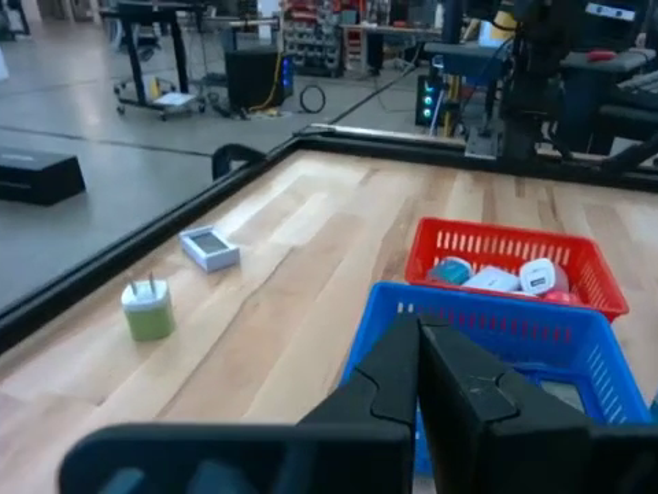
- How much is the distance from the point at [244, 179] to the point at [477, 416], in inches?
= 23.1
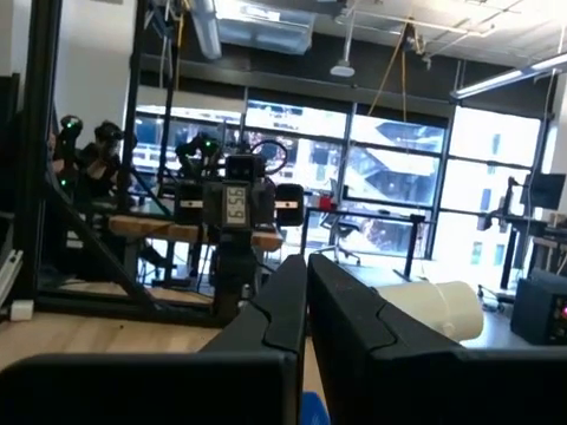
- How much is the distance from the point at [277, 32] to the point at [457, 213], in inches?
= 114.0
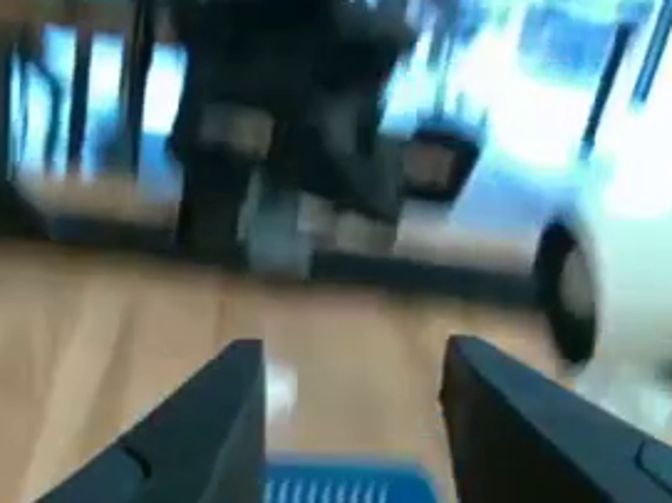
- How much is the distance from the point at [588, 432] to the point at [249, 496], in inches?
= 1.4
